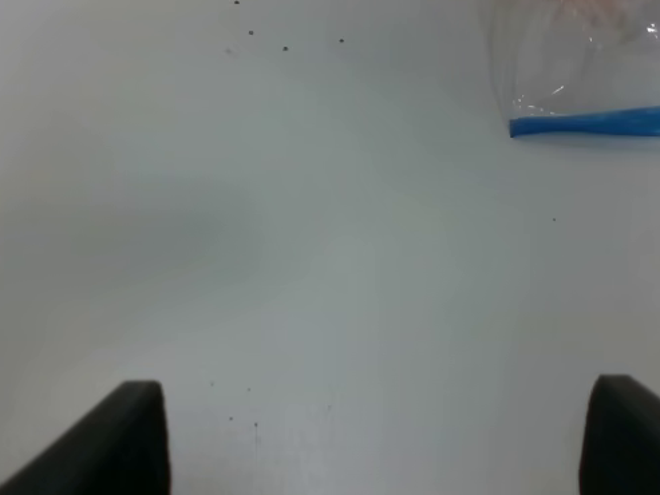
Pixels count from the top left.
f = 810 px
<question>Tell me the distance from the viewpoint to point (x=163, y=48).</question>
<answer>47.0 cm.</answer>
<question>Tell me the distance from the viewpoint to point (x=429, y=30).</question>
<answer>47.9 cm.</answer>
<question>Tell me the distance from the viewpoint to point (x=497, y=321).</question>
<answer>37.2 cm.</answer>
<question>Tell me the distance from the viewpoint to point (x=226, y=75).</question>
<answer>45.9 cm.</answer>
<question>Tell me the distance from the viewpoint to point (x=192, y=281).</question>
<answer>38.5 cm.</answer>
